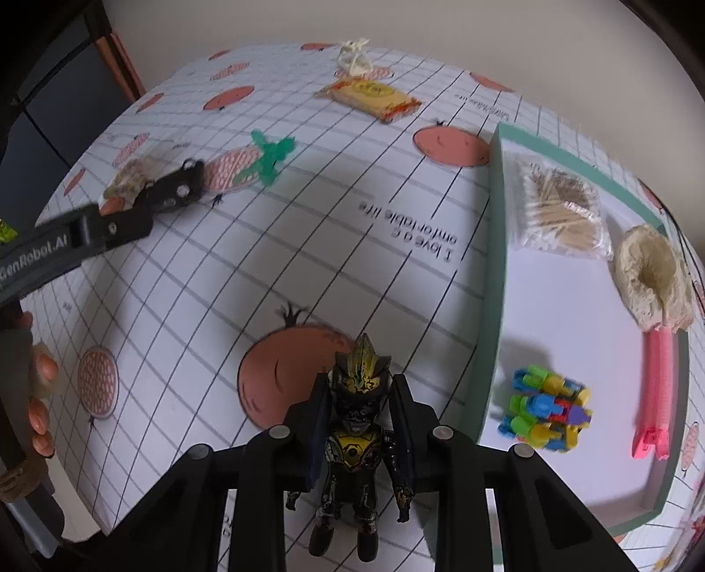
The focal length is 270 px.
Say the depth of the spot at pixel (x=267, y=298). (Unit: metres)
0.152 m
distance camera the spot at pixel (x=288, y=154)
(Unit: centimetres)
19.0 cm
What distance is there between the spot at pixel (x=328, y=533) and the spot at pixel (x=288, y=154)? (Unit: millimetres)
253 mm
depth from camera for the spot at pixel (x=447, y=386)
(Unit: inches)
5.2 in
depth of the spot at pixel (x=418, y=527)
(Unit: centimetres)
10.9 cm
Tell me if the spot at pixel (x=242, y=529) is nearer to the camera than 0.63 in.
no
